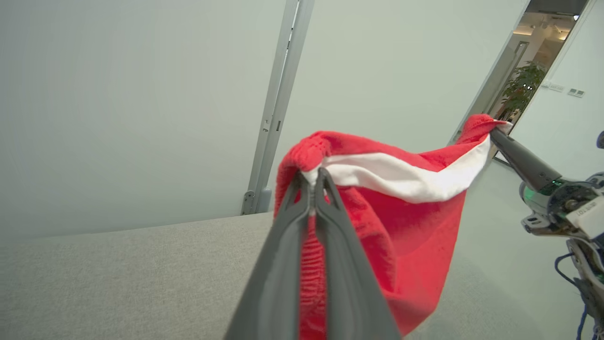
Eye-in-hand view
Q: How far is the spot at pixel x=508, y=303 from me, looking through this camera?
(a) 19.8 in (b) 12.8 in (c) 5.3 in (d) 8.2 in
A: a
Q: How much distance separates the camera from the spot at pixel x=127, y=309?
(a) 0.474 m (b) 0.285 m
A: b
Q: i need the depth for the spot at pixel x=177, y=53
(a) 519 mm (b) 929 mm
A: a
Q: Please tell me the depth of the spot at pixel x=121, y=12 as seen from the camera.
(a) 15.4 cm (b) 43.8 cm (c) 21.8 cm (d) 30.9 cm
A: b
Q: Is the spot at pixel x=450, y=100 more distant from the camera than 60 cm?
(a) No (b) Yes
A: b
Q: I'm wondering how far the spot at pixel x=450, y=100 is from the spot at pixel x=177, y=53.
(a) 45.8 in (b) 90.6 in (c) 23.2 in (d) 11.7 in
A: a
